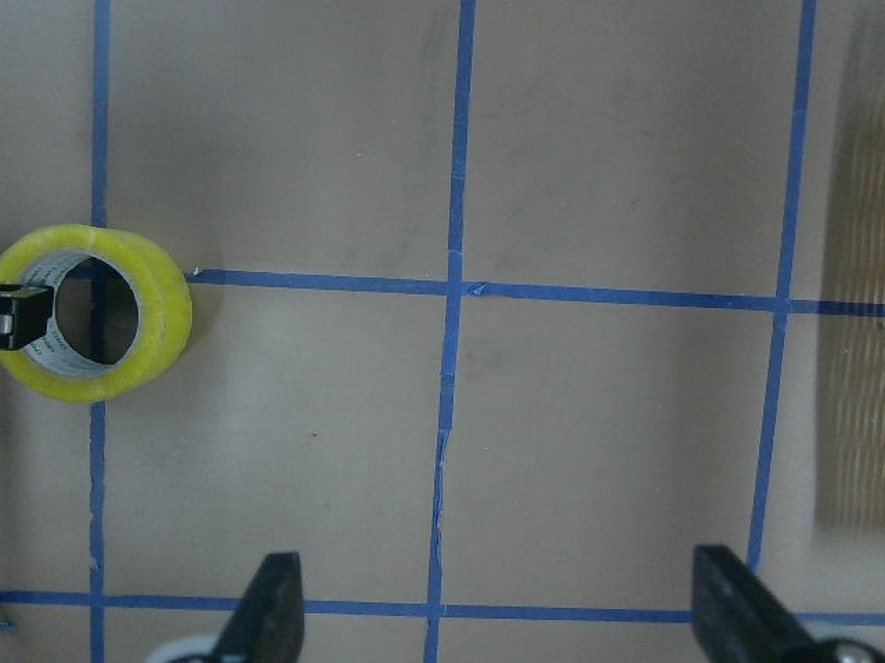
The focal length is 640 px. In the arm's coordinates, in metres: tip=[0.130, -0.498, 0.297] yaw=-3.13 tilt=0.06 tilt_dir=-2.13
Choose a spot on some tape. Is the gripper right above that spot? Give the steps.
Tape: pixel (50, 366)
Where the gripper would land: (450, 396)
Error right in the picture ≈ -0.255 m
Error up in the picture ≈ 0.032 m
Picture right, in the arm's axes = (cos(yaw), sin(yaw)) = (cos(-3.13), sin(-3.13)) = (-1.000, -0.012)
Picture up, in the arm's axes = (-sin(yaw), cos(yaw)) = (0.012, -1.000)
Move = error right × picture right + error up × picture up = -0.255 × (-1.000, -0.012) + 0.032 × (0.012, -1.000) = (0.255, -0.029) m
New position = tip + move = (0.130, -0.498) + (0.255, -0.029) = (0.385, -0.527) m
Distance to move = √(0.255² + (-0.029)²) = 0.257 m
Lined up (within 0.02 m)? 0.257 ≥ 0.02, so no
